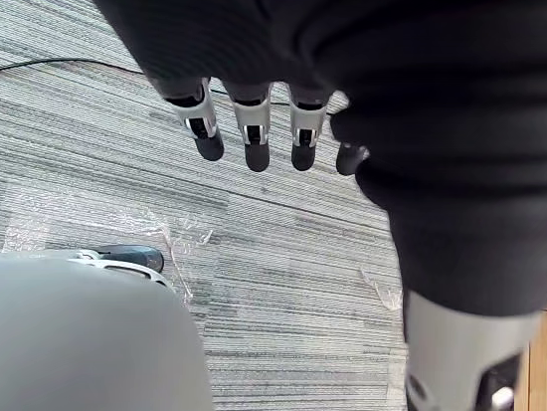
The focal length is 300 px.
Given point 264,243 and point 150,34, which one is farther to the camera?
point 264,243

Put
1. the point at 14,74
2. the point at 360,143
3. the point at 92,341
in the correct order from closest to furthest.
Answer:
the point at 360,143 → the point at 92,341 → the point at 14,74

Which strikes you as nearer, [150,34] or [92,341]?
[150,34]

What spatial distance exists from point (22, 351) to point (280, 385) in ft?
1.914

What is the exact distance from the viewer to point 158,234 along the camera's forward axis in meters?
0.550

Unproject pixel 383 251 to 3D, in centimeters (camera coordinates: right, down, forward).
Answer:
(27.4, 11.6, 73.4)

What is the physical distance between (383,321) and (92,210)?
2.199 ft

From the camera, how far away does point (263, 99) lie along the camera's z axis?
149 mm

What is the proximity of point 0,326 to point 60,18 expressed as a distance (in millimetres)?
635

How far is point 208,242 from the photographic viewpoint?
57.6 centimetres

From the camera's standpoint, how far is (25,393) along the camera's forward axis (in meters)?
0.111

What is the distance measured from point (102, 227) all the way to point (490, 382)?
579 mm

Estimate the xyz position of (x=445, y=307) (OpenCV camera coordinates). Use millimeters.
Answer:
(35, 21, 59)

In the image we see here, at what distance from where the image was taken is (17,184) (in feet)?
1.631

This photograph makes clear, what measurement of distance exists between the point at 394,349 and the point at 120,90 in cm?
83.0

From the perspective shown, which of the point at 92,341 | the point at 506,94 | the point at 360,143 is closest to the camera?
the point at 506,94

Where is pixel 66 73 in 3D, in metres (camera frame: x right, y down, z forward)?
(-0.364, -0.231, 0.544)

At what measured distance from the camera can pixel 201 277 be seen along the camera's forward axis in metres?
0.566

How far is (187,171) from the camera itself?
579 millimetres

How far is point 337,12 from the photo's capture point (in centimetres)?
5.5

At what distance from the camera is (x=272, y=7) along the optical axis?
6.6 centimetres

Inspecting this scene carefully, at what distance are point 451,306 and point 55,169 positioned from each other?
0.616 metres
